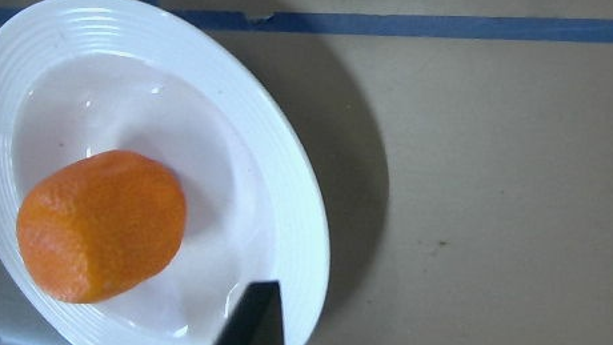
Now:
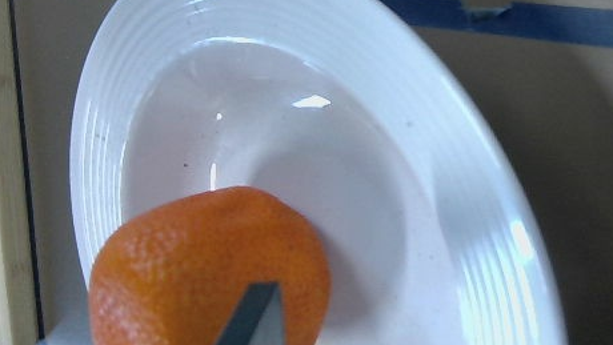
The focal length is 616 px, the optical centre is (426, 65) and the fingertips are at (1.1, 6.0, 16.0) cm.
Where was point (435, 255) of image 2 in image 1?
[252, 168]
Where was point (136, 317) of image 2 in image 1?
[61, 238]
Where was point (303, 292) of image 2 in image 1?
[168, 207]
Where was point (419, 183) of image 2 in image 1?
[233, 126]
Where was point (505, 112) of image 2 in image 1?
[279, 77]
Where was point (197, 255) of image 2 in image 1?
[95, 193]
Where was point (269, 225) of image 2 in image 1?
[139, 169]
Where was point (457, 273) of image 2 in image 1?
[266, 176]
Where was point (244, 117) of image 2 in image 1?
[104, 104]
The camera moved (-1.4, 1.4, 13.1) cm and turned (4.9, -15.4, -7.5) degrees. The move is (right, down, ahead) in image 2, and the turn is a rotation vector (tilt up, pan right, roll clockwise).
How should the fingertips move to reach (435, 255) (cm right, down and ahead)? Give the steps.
Match in image 1: (252, 168)
Lens distortion: small
Without the rotation = (252, 168) rotated by (-4.9, 15.4, 7.5) degrees = (405, 205)
Parallax in y = 205 − 255 = -50 px
Pixels from centre = 205 − 65 = 140 px
Depth = (focal length × move down − pixels from centre × move ahead) / parallax = (616 × 1.4 − 140 × 13.1) / (-50) = (862.4 − 1834) / (-50) = -971.6 / (-50) = 19.4 cm
Right of the camera = (x − centre x) × depth / focal length = (435 − 426) × 19.4 / 616 = 0.3 cm
Down from the camera = (y − centre y) × depth / focal length = (255 − 65) × 19.4 / 616 = 6.0 cm
From the fingertips = (right, down, depth) − fingertips = (0.3, 6.0, 19.4) − (1.1, 6.0, 16.0) = (-0.8, 0.0, 3.4) cm
If I closed now, would that point be between the fingertips? no
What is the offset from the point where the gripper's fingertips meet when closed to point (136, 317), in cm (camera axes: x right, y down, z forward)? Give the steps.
Match in image 1: (61, 238)
Lens distortion: small
Without the rotation = (61, 238) rotated by (-4.9, 15.4, 7.5) degrees = (232, 238)
Parallax in x = 232 − 136 = 96 px
Pixels from centre = 232 − 426 = -194 px
Depth = (focal length × move right − pixels from centre × move ahead) / parallax = (616 × (-1.4) − (-194) × 13.1) / 96 = (-862.4 − (-2541.4)) / 96 = 1679 / 96 = 17.5 cm
Right of the camera = (x − centre x) × depth / focal length = (136 − 426) × 17.5 / 616 = -8.2 cm
Down from the camera = (y − centre y) × depth / focal length = (317 − 65) × 17.5 / 616 = 7.2 cm
From the fingertips = (right, down, depth) − fingertips = (-8.2, 7.2, 17.5) − (1.1, 6.0, 16.0) = (-9.3, 1.2, 1.5) cm
If I closed now, would that point be between the fingertips? no
